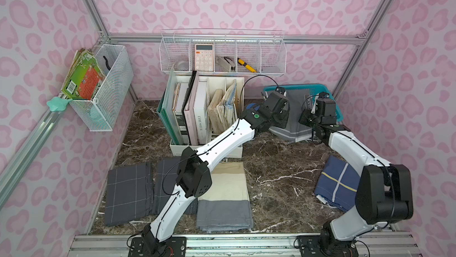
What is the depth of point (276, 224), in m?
0.802
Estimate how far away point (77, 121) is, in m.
0.790
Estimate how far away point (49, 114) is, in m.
0.645
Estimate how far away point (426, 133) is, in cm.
72.4
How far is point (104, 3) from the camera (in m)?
0.865
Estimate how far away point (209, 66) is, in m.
0.972
